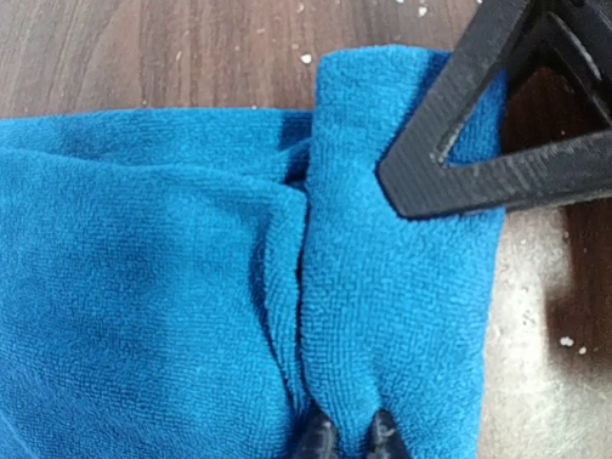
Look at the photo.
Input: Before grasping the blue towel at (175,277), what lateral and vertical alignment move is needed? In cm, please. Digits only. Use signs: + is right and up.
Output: (-4.8, 3.0)
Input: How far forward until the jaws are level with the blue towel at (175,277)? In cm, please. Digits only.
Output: 2.3
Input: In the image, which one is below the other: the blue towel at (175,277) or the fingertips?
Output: the fingertips
